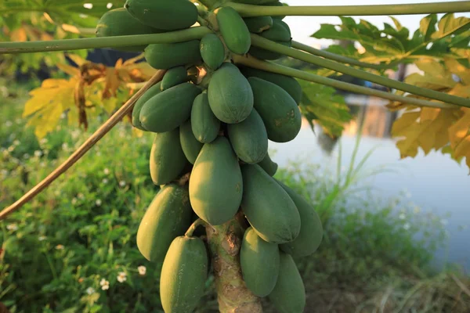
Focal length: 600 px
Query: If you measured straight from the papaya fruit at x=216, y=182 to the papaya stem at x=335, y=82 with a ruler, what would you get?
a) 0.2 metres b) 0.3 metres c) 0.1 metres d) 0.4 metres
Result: d) 0.4 metres
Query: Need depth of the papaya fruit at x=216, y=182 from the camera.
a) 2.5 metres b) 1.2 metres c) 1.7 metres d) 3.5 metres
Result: b) 1.2 metres
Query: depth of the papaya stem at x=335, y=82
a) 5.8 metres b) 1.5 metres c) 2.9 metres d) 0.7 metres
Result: b) 1.5 metres
